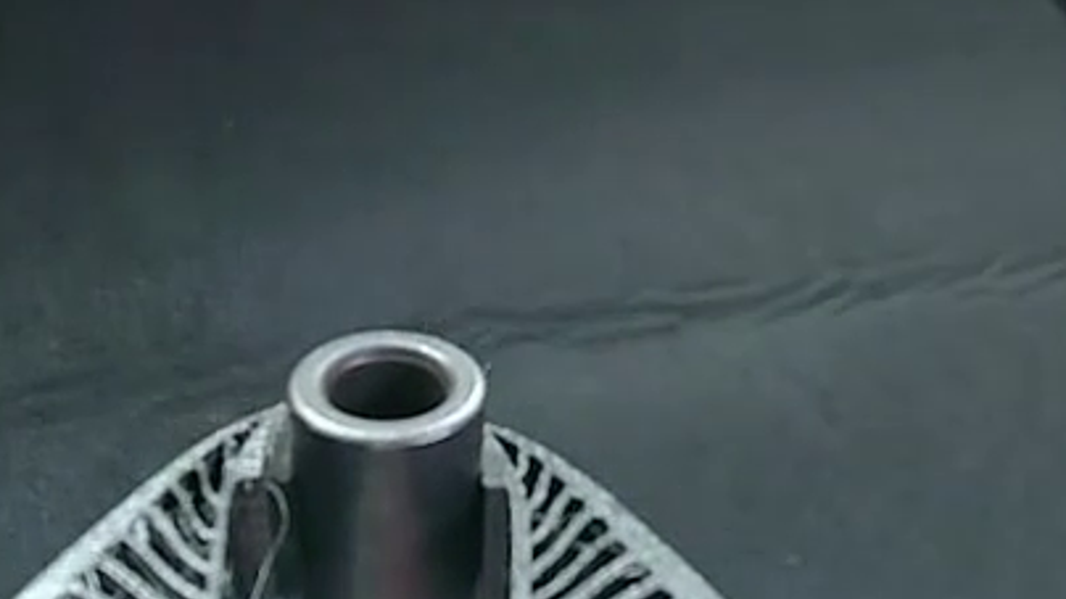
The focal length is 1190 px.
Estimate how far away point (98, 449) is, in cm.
28.0
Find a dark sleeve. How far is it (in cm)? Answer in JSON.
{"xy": [381, 552], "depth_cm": 12.2}
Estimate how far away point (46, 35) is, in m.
0.353
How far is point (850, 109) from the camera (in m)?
0.445
